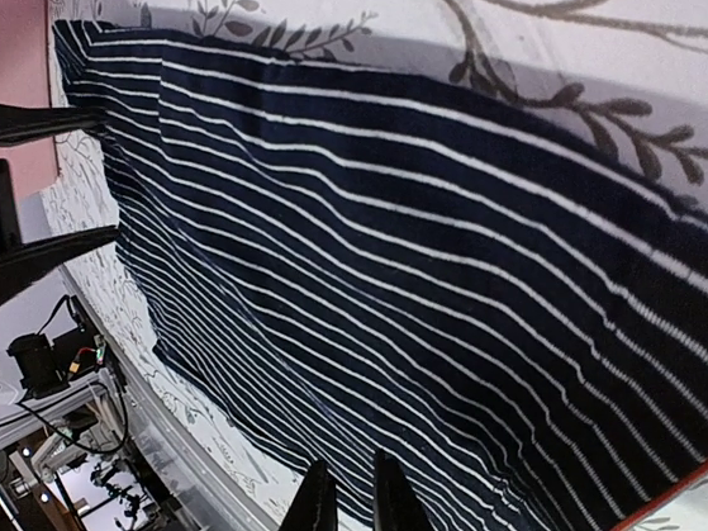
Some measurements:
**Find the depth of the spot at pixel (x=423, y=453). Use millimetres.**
117

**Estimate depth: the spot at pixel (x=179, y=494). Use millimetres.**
718

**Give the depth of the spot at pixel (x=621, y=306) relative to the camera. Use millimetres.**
64

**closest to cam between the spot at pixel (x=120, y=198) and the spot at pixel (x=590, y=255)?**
spot at pixel (x=590, y=255)

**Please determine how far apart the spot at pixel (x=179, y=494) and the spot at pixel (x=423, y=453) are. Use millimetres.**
805

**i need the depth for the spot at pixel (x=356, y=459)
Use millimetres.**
143

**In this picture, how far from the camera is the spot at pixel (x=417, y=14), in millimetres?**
71

